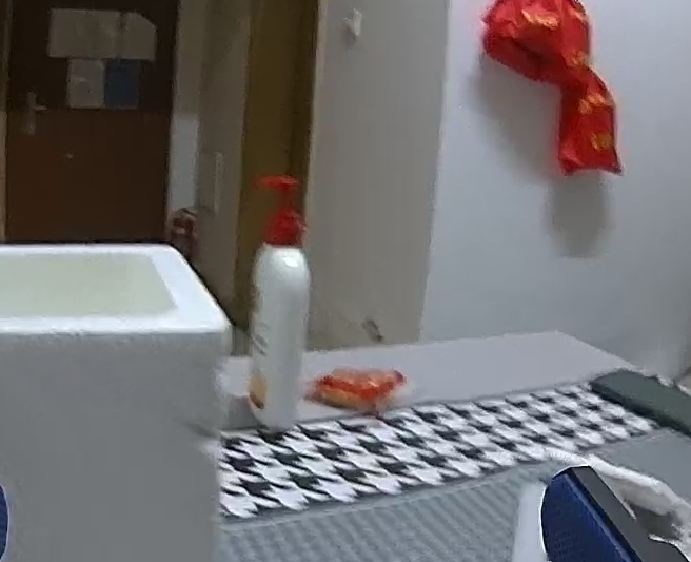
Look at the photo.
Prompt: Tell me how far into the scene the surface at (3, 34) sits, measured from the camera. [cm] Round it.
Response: 320 cm

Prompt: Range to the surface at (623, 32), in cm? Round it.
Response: 176 cm

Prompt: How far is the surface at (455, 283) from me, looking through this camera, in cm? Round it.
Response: 170 cm

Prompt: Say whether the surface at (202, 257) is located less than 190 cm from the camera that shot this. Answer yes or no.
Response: no

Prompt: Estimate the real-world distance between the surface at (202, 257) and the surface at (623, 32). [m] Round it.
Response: 2.72 m

